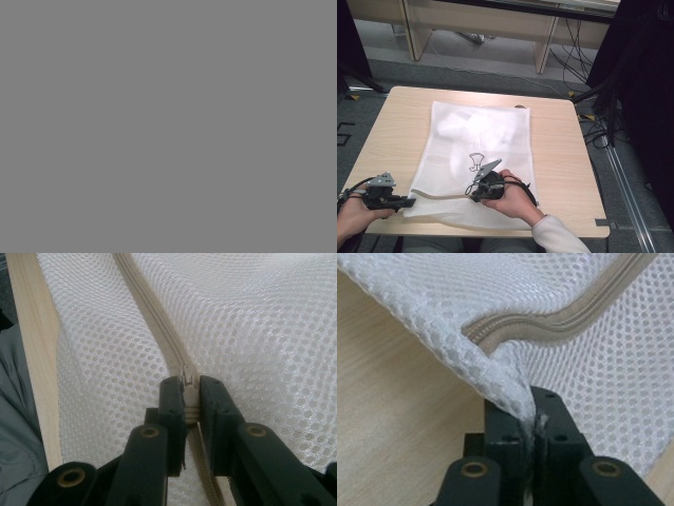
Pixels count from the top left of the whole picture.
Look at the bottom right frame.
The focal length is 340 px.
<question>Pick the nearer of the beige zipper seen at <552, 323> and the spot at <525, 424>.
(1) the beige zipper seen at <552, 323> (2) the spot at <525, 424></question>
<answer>2</answer>
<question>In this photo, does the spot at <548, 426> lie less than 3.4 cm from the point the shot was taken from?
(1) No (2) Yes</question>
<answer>1</answer>
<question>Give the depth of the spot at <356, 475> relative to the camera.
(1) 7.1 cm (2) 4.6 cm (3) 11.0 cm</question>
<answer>3</answer>
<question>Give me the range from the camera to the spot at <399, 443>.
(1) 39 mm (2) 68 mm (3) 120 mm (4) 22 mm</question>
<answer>3</answer>
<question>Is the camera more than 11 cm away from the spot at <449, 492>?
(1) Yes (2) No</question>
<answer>2</answer>
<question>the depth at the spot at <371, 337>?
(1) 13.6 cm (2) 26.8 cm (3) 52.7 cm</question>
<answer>1</answer>
